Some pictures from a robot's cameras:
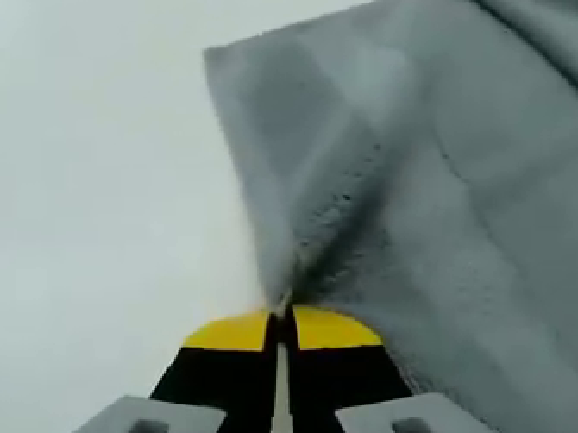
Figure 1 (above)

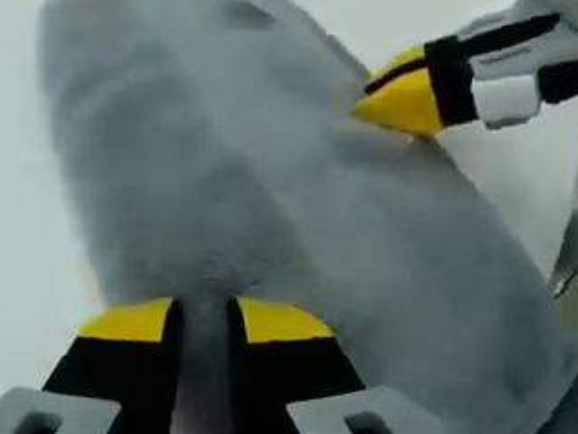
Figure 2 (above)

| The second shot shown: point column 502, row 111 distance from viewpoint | 15.7cm |
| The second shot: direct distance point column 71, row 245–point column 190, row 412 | 7.7cm |
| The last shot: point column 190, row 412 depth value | 11.0cm |
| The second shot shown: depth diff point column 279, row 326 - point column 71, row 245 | -2.8cm |
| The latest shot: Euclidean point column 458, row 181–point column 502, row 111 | 4.8cm |
